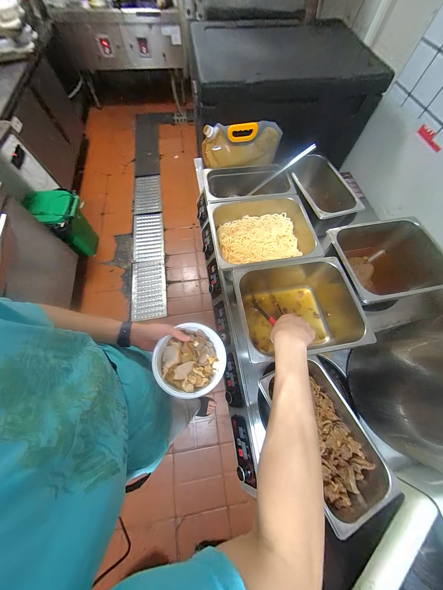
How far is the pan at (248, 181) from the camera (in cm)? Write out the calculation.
Edges: (202, 189), (293, 183)
Real size ≈ 34.9 cm
Size in the image = √((293 − 202)² + (189 − 183)²) = 91 px
Focal length ≈ 190 px
Distance = focal length × real size / size in the image = 190 × 34.9 / 91 = 72.9 cm
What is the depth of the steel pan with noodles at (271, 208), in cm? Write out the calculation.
Edges: (211, 238), (311, 222)
Real size ≈ 33.7 cm
Size in the image = √((311 − 211)² + (238 − 222)²) = 101 px
Distance = focal length × real size / size in the image = 190 × 33.7 / 101 = 63.4 cm
